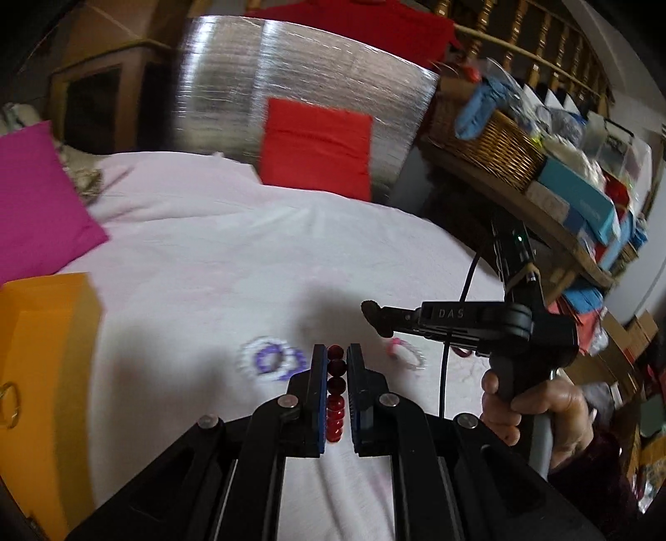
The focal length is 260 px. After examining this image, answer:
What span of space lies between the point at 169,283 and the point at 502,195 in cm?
85.4

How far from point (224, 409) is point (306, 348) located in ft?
0.41

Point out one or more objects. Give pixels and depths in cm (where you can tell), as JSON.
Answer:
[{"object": "red pillow", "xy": [318, 145], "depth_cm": 77.8}, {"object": "pink pillow", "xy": [37, 195]}, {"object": "pale pink bedspread", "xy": [216, 249], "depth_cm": 39.5}, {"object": "orange box", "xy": [41, 366]}]

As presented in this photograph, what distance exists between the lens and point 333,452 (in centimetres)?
21.2

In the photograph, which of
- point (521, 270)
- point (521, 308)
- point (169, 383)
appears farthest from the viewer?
point (169, 383)

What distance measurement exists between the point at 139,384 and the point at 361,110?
3.516ft

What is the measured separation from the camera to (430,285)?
0.49m

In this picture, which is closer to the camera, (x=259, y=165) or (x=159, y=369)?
(x=159, y=369)

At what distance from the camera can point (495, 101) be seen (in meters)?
0.52

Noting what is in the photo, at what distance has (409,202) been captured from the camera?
47.09 inches

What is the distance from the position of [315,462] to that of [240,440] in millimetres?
181

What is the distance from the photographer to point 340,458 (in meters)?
0.21

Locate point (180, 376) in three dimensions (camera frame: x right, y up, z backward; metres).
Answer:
(-0.160, -0.096, -0.223)

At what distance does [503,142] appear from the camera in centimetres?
59.2

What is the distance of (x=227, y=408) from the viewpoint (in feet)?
0.71

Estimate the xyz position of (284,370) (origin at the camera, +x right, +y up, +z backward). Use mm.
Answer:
(-53, -94, -271)

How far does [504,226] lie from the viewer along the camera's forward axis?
0.17 metres

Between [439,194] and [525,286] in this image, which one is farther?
[439,194]
